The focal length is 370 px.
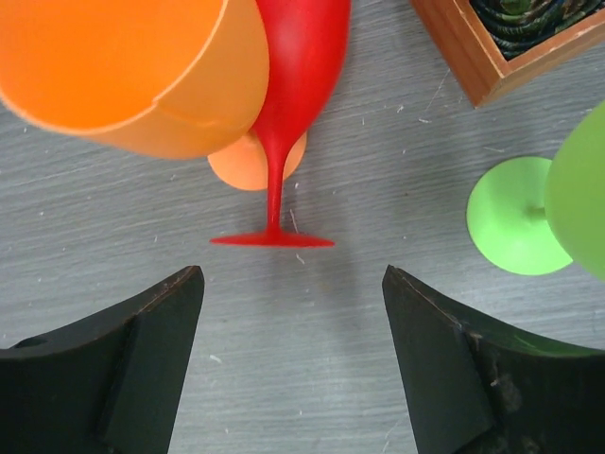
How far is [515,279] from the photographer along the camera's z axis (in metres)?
0.234

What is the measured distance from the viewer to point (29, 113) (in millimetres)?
105

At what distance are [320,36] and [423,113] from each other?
0.091m

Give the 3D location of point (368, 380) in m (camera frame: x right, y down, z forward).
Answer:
(0.047, 0.100, 0.247)

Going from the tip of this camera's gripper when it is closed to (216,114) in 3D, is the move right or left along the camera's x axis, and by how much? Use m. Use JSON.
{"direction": "left", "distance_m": 0.026}

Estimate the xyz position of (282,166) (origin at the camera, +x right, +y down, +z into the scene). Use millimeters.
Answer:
(-9, -38, 221)

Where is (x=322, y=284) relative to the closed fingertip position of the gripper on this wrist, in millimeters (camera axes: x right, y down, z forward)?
(20, 18, 105)

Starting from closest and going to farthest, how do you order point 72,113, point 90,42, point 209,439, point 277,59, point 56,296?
point 72,113
point 90,42
point 277,59
point 209,439
point 56,296

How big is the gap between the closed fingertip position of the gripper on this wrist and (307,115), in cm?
10.6

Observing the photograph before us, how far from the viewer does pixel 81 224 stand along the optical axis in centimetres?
28.8

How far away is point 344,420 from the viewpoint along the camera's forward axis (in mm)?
249

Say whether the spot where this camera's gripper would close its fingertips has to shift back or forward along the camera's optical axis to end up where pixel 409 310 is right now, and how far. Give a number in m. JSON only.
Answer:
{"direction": "back", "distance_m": 0.033}

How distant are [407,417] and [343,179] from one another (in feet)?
0.537

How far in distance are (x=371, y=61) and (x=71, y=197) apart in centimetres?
24.8

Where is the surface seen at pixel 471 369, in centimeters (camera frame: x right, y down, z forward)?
(3.6, 2.8, 7.6)

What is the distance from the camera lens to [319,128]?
0.258 metres

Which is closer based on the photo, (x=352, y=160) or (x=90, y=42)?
(x=90, y=42)

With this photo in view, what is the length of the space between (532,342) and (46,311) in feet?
1.084

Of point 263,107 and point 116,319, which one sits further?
point 263,107

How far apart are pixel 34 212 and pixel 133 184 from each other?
0.297ft

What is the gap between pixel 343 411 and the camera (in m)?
0.249

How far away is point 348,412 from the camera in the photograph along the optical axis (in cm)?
24.9

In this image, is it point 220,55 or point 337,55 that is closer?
point 220,55

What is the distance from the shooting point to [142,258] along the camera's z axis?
0.278 m

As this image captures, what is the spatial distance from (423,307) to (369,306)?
0.149 meters

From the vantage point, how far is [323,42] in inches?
7.81

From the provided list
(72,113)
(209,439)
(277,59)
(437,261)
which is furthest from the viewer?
(209,439)
